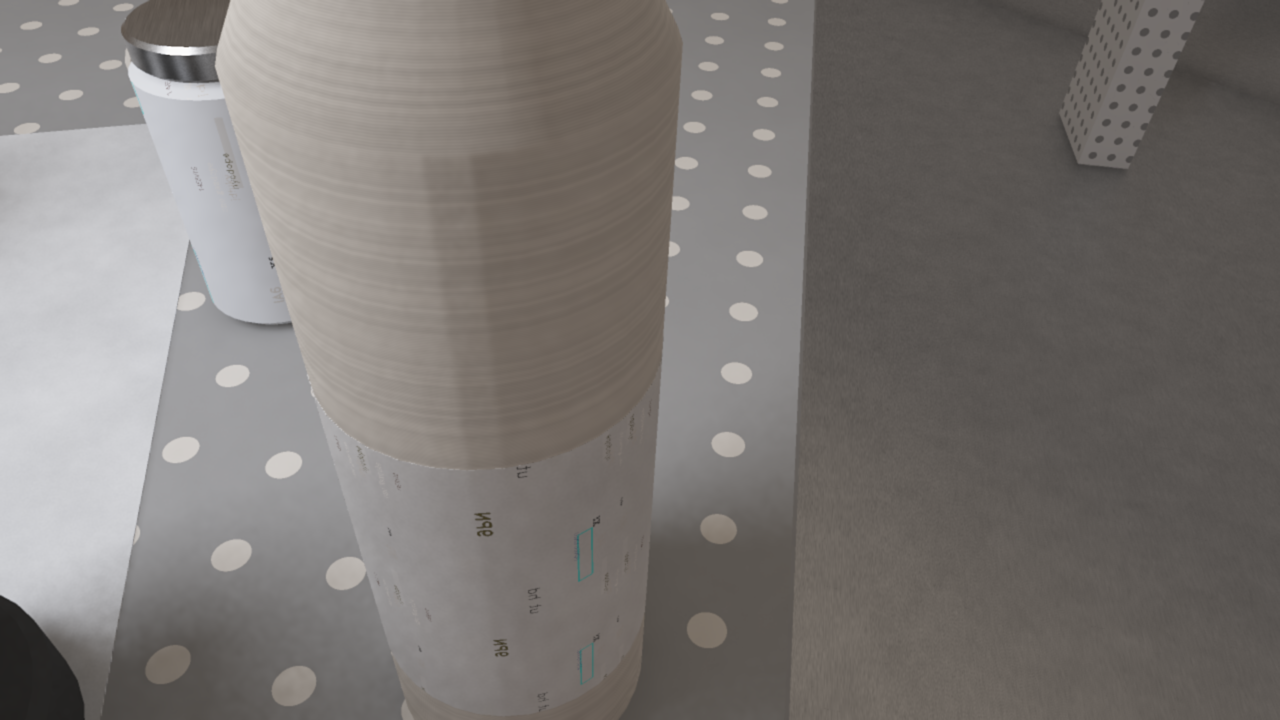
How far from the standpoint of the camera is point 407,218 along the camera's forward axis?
0.154 meters

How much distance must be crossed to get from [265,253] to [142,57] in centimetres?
9.6

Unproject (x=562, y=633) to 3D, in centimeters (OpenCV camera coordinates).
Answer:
(-2.1, 7.6, 25.3)

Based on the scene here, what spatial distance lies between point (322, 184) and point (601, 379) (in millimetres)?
70

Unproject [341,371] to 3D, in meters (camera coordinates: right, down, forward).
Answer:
(-0.061, 0.002, 0.188)

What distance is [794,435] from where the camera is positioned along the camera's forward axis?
41.9cm

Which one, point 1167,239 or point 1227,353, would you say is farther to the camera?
point 1167,239

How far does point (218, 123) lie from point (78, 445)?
0.154m

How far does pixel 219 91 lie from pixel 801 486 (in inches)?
50.45

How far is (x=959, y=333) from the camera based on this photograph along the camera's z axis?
6.015 ft

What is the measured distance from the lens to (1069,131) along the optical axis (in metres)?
2.422

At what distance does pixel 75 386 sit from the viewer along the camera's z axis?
42.5cm

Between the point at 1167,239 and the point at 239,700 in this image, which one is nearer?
the point at 239,700

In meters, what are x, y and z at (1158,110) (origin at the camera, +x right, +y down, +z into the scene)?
(1.455, -0.700, 2.563)

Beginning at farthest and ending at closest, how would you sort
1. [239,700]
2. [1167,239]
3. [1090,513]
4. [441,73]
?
[1167,239], [1090,513], [239,700], [441,73]

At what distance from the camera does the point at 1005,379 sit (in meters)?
1.740

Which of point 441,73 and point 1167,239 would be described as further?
point 1167,239

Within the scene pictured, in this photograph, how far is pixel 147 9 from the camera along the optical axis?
0.387 m

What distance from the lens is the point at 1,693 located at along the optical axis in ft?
0.922

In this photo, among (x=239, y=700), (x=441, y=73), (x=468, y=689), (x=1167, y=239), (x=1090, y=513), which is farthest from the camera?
(x=1167, y=239)

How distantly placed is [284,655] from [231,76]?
9.51 inches

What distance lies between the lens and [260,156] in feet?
0.523
